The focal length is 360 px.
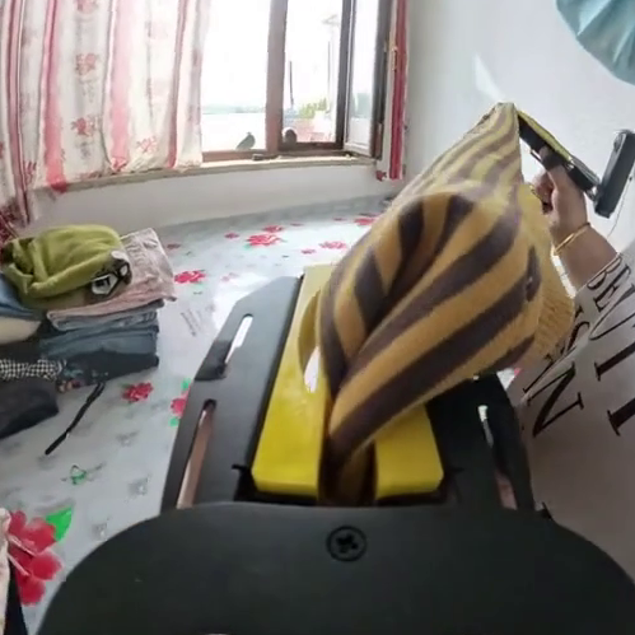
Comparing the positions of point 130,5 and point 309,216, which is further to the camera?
point 309,216

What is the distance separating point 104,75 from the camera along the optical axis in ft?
5.632

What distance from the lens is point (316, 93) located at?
279.0 cm

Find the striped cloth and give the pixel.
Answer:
(434, 294)

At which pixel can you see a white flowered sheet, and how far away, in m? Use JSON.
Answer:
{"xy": [251, 257], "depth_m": 2.071}

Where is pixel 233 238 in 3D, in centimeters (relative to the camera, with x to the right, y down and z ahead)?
(-58.4, -52.8, 238.5)

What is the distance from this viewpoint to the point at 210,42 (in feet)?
6.722

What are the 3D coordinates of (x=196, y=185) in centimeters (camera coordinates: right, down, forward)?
(-88.3, -91.6, 237.3)

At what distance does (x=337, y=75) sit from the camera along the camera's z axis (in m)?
2.781

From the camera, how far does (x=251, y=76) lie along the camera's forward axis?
238.8 centimetres

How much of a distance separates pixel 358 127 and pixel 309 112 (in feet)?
1.620

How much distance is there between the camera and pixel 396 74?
2536mm

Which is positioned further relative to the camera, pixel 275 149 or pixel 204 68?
pixel 275 149

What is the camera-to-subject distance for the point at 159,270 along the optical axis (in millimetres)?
1136

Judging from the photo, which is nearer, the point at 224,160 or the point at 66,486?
the point at 66,486

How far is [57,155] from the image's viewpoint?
69.19 inches

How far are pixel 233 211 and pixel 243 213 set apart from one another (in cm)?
8.8

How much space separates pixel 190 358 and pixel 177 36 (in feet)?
6.992

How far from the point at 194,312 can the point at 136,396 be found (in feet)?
1.783
